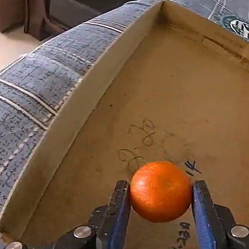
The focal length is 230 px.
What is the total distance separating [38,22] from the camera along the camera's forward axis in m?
1.275

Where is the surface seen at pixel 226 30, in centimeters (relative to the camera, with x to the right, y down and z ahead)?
(12.9, -12.5, 26.5)

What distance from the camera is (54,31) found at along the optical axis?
1239mm

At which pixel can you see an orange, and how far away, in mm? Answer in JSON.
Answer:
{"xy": [161, 191], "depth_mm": 107}

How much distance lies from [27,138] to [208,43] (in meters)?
0.251

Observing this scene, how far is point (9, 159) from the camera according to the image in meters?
0.145

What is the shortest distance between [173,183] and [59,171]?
0.080m

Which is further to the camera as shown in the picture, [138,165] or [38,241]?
[138,165]

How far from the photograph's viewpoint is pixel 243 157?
0.194 metres

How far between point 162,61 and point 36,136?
0.156 meters

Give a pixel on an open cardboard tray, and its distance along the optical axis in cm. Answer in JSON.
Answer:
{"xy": [102, 68], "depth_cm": 17.9}

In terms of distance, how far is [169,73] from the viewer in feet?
0.780

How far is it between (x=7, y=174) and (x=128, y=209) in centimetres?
8.7

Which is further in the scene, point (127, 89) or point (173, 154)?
point (127, 89)

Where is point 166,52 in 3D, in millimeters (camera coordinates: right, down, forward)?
(47, -85, 260)

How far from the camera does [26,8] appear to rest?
125.5cm

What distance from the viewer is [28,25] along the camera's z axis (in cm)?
134.6

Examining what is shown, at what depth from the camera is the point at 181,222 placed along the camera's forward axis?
147mm

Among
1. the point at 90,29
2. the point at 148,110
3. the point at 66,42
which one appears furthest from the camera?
the point at 90,29
